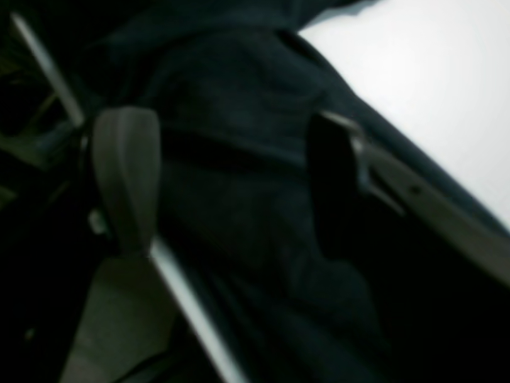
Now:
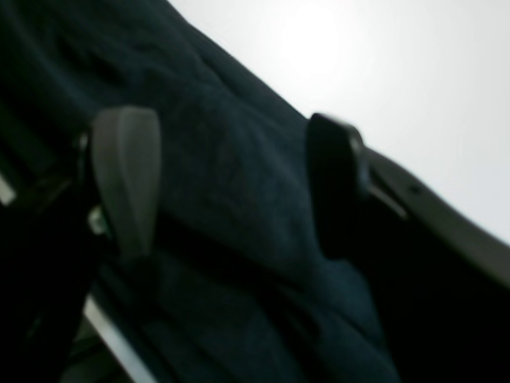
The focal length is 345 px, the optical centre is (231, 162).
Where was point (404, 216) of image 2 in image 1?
on the gripper
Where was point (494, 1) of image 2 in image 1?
out of view
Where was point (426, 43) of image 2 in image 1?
out of view
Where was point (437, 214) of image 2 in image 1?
on the gripper
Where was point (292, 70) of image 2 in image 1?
[462, 142]
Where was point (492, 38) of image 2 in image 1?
out of view
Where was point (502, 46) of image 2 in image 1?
out of view
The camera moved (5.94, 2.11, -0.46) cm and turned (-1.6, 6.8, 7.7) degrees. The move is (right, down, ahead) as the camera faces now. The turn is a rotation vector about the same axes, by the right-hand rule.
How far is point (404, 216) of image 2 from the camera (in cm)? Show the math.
Same point in image 1: it moves with the camera, so can't triangulate
Estimated depth ≈ 7.0 cm
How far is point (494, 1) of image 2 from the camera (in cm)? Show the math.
Same point in image 1: out of view, so can't triangulate
Estimated depth ≈ 18.7 cm
